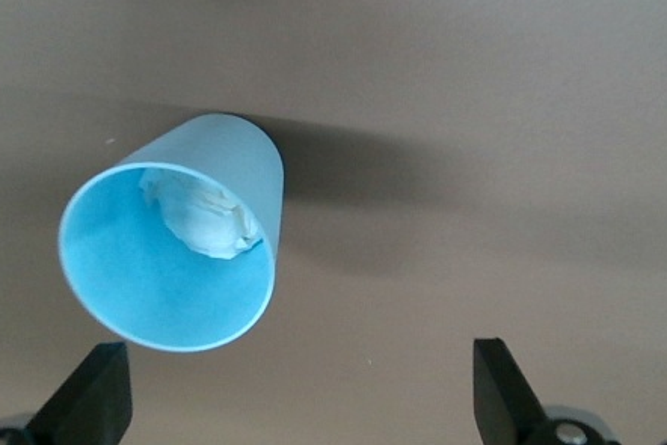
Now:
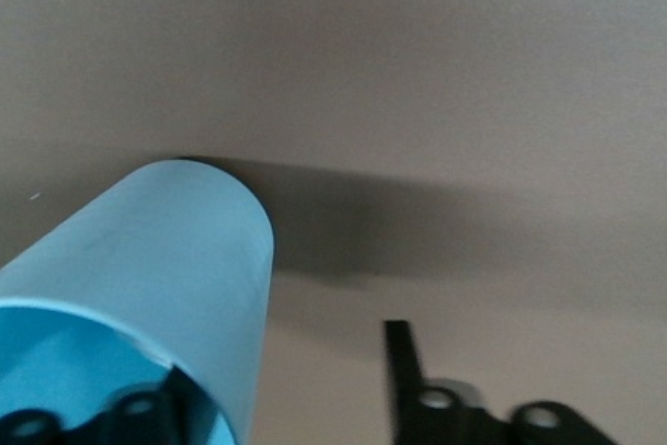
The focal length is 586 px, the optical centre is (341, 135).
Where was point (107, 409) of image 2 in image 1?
on the gripper
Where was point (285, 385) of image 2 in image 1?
[284, 295]
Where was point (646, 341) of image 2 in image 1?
[545, 259]
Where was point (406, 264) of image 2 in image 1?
[376, 197]
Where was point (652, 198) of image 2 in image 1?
[544, 150]
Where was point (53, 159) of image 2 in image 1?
[127, 113]
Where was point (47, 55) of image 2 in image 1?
[133, 38]
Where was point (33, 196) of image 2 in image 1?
[109, 142]
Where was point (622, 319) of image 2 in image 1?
[528, 241]
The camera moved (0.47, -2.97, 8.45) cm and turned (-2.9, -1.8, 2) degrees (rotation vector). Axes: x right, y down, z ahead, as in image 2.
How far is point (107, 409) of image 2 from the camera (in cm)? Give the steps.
Match in image 1: it moves with the camera, so can't triangulate
Depth by eye ≈ 11.4 cm
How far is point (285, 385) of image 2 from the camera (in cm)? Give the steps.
Match in image 1: (284, 295)
Lens distortion: small
Corrected for the turn = (284, 295) rotated by (2.9, 1.8, -2) degrees = (308, 265)
Disparity in y = 265 - 385 = -120 px
Pixels from centre = 265 - 135 = 130 px
Depth = (focal length × move down - pixels from centre × move ahead) / disparity = (586 × (-2.97) - 130 × 8.45) / (-120) = (-1740.42 - 1098.5) / (-120) = -2838.92 / (-120) = 23.7 cm
